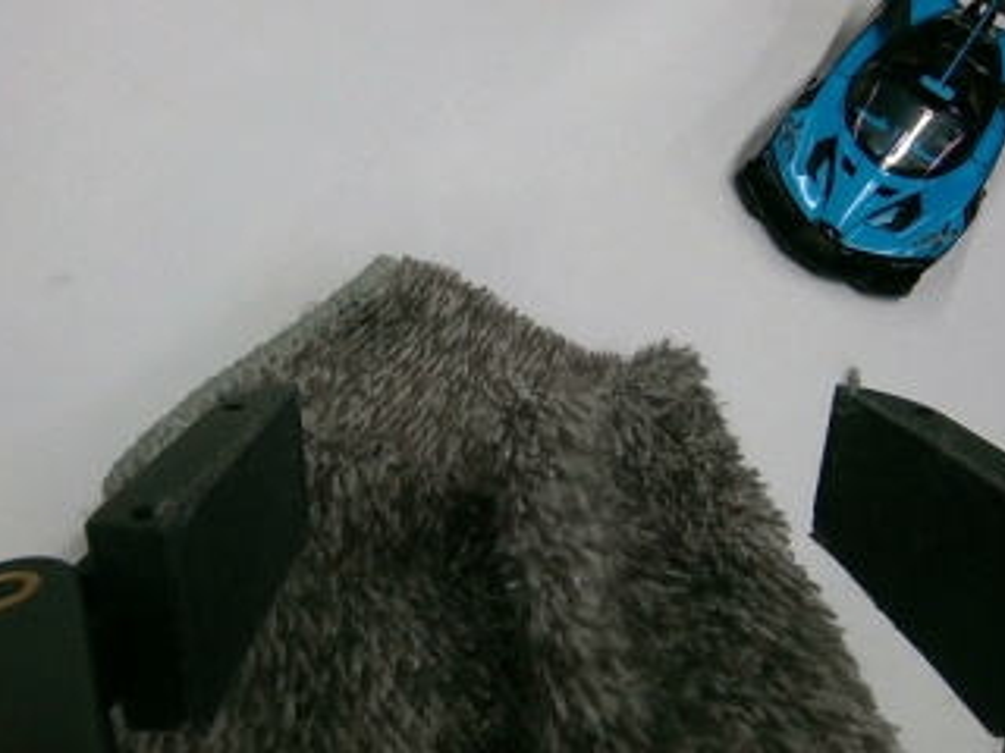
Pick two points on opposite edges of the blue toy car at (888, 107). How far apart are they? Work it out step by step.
Physical size ≈ 6.4 cm
Edge pixels: (833, 63), (985, 185)
Size in pixels = √((985 − 833)² + (185 − 63)²) = 195 px
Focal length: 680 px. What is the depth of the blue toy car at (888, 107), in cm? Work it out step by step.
Distance from the camera = focal length × physical size ÷ size in pixels = 680 × 6.4 ÷ 195 = 22.3 cm
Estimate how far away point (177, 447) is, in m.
0.075
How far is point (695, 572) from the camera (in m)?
0.121
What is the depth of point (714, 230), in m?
0.218
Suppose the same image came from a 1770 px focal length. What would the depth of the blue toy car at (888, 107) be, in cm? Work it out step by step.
Distance from the camera = focal length × physical size ÷ size in pixels = 1770 × 6.4 ÷ 195 = 58.1 cm
